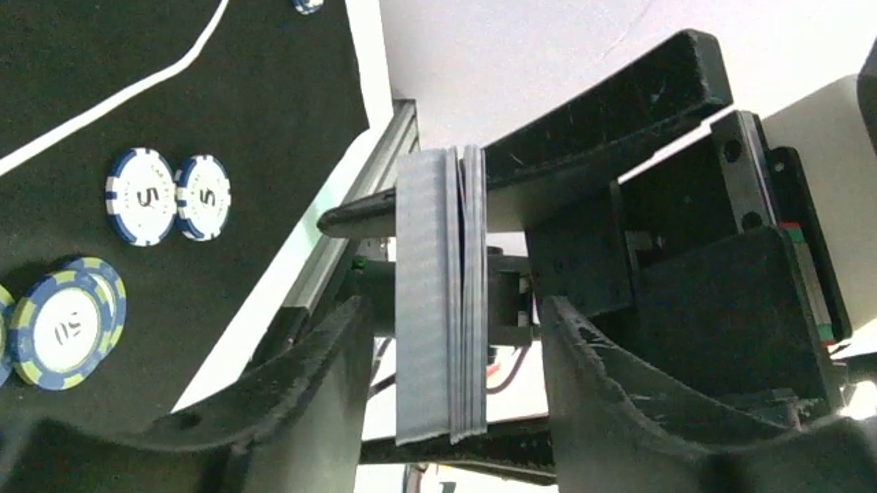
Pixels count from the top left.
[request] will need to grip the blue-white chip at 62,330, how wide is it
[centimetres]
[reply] Close to 3.9 centimetres.
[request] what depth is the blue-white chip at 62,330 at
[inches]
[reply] About 7.7 inches from the camera.
